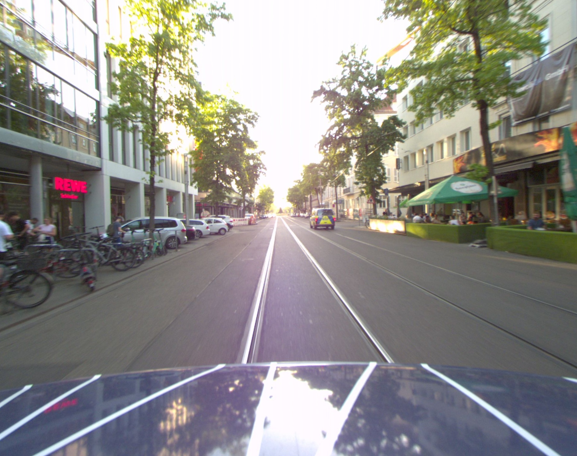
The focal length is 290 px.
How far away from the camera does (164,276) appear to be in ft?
28.1

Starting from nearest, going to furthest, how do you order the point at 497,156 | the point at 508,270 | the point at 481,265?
the point at 508,270
the point at 481,265
the point at 497,156

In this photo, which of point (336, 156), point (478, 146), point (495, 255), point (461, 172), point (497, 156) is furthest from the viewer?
point (336, 156)

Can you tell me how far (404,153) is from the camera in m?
31.6

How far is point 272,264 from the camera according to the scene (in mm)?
9781

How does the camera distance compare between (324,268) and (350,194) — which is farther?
(350,194)

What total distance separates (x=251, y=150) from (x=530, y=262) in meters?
40.5

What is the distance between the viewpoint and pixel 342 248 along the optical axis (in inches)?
540

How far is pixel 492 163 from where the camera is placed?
15.7 metres

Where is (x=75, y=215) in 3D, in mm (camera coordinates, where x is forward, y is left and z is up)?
(18526, 14099, 824)

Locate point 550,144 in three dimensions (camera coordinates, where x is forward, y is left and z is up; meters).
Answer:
(12.55, -10.67, 3.43)

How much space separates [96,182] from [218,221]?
10.9m

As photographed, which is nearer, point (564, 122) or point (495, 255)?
point (495, 255)

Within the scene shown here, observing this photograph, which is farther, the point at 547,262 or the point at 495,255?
the point at 495,255

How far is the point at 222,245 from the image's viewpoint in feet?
55.0

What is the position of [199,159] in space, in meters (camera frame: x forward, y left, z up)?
(26.74, 8.46, 6.41)

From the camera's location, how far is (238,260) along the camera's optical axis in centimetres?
1093

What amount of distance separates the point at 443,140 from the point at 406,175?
23.6ft

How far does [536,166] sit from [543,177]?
3.61 metres

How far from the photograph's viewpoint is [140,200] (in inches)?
737

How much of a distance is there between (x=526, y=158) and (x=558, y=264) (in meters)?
6.85

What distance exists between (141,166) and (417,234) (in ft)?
59.0

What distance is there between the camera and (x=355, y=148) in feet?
94.3
